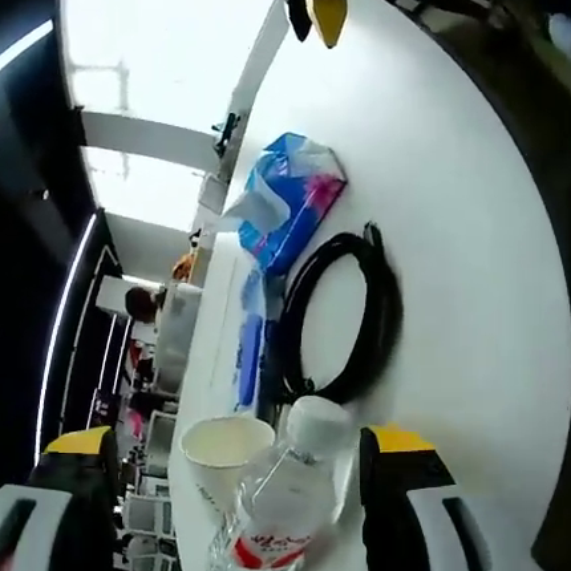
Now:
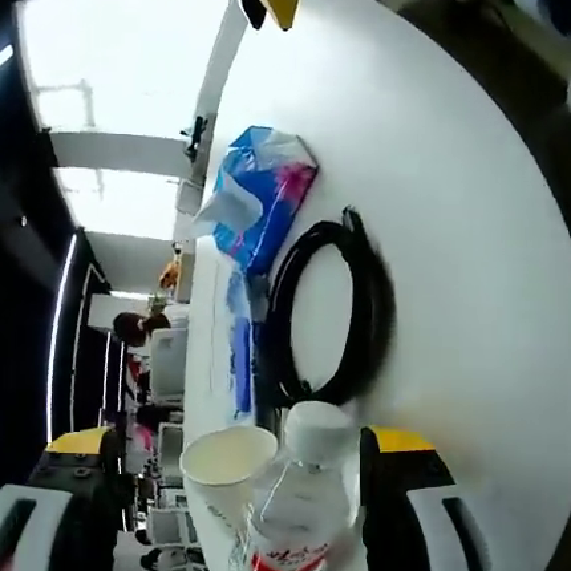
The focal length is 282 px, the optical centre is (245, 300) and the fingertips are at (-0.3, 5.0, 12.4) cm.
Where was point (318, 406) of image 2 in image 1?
[321, 402]
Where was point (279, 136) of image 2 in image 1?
[312, 145]
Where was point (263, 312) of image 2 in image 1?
[278, 312]
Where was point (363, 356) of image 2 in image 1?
[368, 362]
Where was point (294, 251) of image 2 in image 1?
[314, 257]
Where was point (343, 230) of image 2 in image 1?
[363, 243]
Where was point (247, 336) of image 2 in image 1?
[259, 333]
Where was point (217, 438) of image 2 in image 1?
[216, 424]
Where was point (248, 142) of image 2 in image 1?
[283, 148]
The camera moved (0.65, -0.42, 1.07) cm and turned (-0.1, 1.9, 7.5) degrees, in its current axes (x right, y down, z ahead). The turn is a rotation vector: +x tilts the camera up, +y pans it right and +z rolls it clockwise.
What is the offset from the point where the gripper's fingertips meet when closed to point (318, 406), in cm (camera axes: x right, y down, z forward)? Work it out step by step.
Match in image 1: (321, 402)
Lens distortion: small
Without the rotation = (321, 402) rotated by (0.1, -1.9, -7.5) degrees = (323, 390)
Disparity in y = 390 - 406 = -16 px
Pixels from centre = 390 - 300 = 90 px
Depth = (focal length × move down - pixels from centre × move ahead) / disparity = (282 × (-0.42) - 90 × 1.07) / (-16) = (-118.44 - 96.3) / (-16) = -214.74 / (-16) = 13.4 cm
Right of the camera ≈ 3.8 cm
Down from the camera ≈ 5.5 cm
Offset = (right, down, depth) - fingertips = (3.8, 5.5, 13.4) - (-0.3, 5.0, 12.4) = (4.1, 0.5, 1.0) cm
Would closing now pinch that exact spot? maybe
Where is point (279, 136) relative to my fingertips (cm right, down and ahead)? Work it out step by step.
Match in image 1: (312, 145)
Lens distortion: too large to triangulate
Depth ≈ 25.3 cm
Right of the camera ≈ 3.5 cm
Down from the camera ≈ -16.9 cm
Offset = (right, down, depth) - fingertips = (3.5, -16.9, 25.3) - (-0.3, 5.0, 12.4) = (3.8, -21.9, 12.9) cm
Would closing now pinch that exact spot? no
